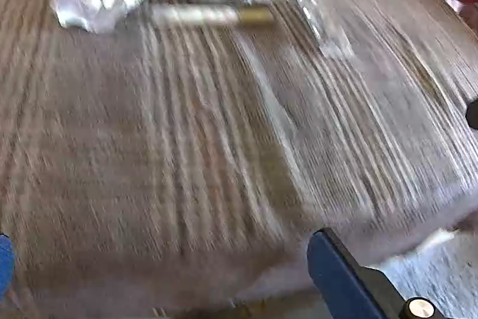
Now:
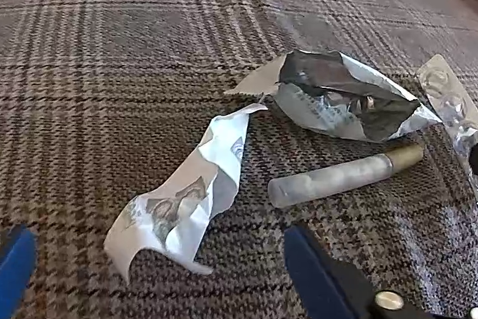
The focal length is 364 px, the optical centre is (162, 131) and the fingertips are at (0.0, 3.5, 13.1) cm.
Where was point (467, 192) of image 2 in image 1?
[315, 44]
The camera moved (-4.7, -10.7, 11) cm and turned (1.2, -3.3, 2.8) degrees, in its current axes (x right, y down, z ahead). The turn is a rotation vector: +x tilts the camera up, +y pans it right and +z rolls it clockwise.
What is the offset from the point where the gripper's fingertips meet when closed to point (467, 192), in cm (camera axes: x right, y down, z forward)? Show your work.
In image 1: (315, 44)
Lens distortion: too large to triangulate
Depth by eye ≈ 16.2 cm
Right of the camera ≈ 18.7 cm
Down from the camera ≈ 3.7 cm
Offset = (right, down, depth) − fingertips = (18.7, 3.7, 16.2) − (0.0, 3.5, 13.1) = (18.7, 0.2, 3.1) cm
Is that point where the fingertips would close? no
